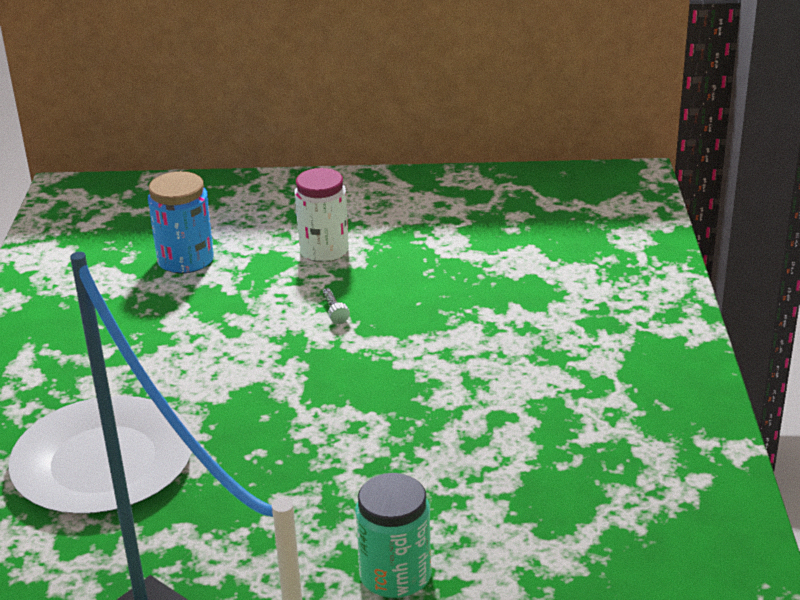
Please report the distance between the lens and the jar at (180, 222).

2.01 m

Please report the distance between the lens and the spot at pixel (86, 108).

2.28 m

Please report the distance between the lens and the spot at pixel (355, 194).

2.25 m

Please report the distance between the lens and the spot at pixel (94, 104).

2.28 m

